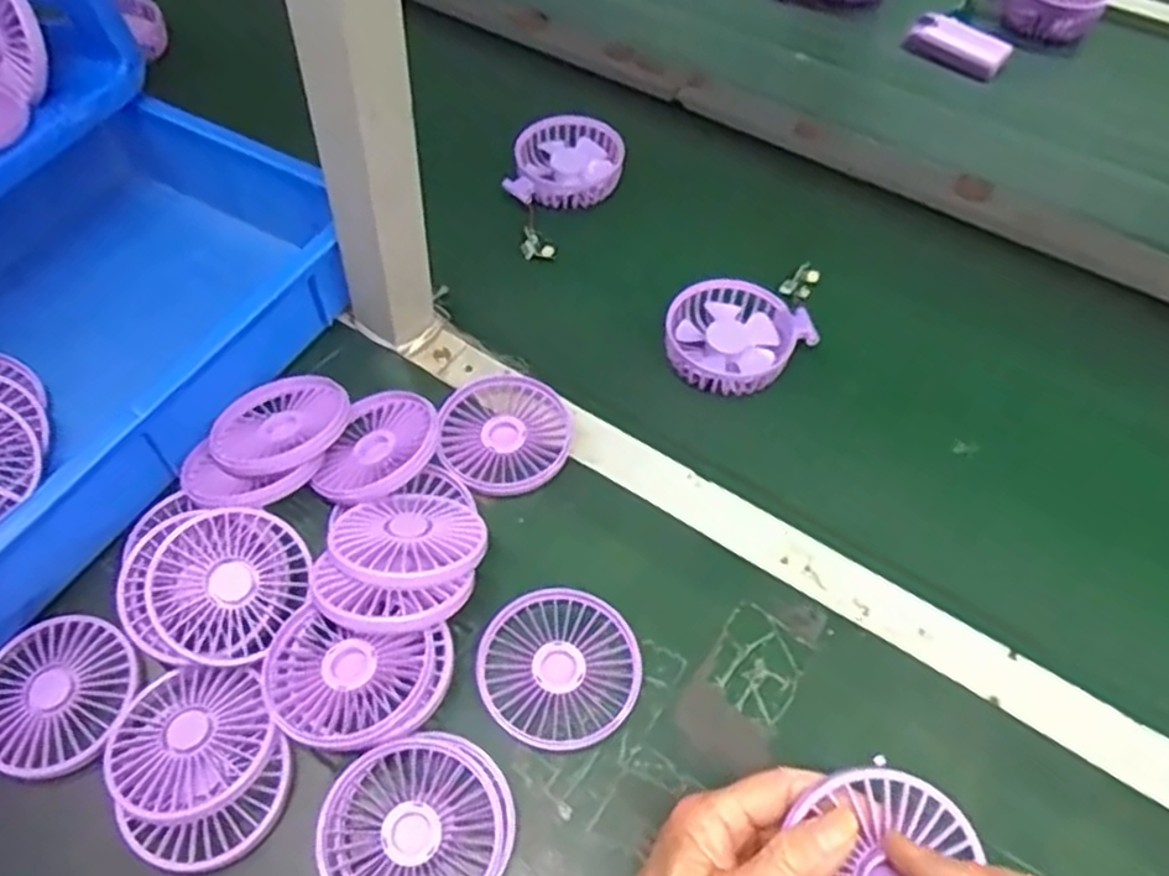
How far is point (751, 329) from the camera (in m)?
0.60
